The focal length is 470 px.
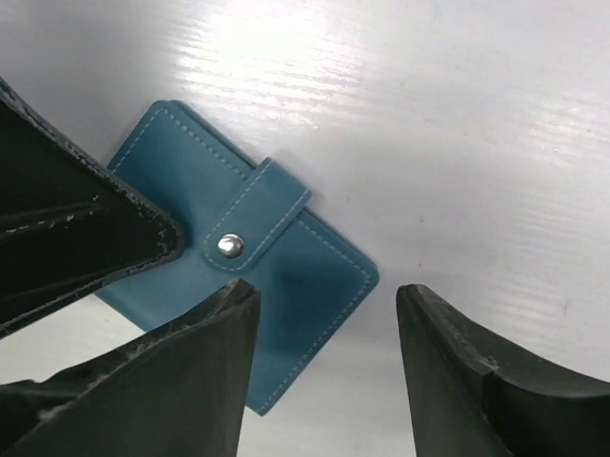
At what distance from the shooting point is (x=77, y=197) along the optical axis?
135 mm

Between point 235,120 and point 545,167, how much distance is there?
0.405 feet

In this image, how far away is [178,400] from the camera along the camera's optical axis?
0.077 metres

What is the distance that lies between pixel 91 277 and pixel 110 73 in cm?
8.0

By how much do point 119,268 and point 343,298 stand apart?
8.5 centimetres

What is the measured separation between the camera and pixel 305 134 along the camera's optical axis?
0.585 ft

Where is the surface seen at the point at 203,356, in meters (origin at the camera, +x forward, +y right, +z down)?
(0.092, -0.020, 0.025)

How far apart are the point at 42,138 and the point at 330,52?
3.96 inches

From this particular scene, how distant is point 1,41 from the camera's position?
174mm

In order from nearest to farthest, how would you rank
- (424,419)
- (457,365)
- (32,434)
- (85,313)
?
(32,434), (457,365), (424,419), (85,313)

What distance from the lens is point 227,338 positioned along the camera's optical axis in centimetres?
10.9

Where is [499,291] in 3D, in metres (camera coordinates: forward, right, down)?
(0.189, 0.082, 0.027)

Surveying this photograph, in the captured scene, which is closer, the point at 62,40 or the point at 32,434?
the point at 32,434

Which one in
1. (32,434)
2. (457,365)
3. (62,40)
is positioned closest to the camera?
(32,434)

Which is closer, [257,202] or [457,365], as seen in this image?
[457,365]

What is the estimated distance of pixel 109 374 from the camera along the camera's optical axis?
0.245 ft

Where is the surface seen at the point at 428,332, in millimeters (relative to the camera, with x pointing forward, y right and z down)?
(106, 29, 24)

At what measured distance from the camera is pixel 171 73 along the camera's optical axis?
6.90 inches

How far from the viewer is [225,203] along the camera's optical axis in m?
0.178

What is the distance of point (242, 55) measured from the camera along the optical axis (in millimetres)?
173

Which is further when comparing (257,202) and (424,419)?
(257,202)

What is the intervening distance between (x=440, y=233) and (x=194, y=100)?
0.356 ft

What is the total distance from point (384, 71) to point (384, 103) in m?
0.012
